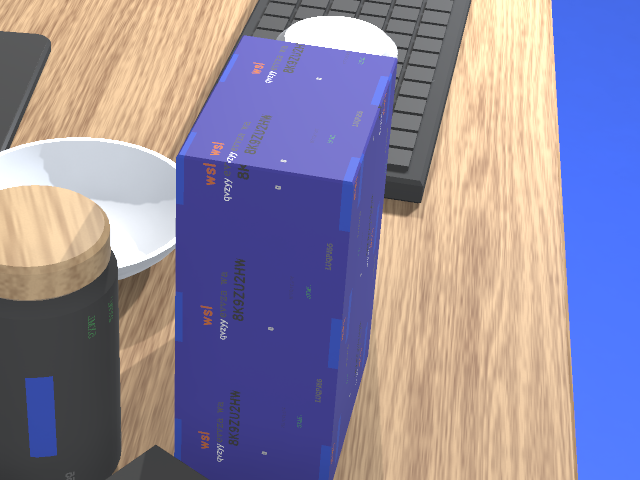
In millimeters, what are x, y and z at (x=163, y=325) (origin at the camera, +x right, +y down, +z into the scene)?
(-72, 39, 695)

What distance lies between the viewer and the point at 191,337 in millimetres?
572

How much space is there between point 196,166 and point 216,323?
68 mm

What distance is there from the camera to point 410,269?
74.3 centimetres

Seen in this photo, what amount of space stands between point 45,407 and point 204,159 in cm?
11.4

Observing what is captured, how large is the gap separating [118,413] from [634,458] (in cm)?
130.1

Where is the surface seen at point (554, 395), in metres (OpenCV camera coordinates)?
(0.104, 0.069, 0.670)

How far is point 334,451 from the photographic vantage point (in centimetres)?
60.4

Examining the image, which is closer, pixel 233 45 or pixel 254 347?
pixel 254 347

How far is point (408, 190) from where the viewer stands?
2.581 ft

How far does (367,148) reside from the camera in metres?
0.543

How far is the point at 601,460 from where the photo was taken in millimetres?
1794

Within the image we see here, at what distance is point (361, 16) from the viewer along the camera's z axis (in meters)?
0.931

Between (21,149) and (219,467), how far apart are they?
236 mm

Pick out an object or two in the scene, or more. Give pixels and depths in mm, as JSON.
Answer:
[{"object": "box", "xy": [278, 258], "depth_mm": 543}]

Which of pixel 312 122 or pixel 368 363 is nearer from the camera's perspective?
pixel 312 122

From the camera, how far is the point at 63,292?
1.762ft
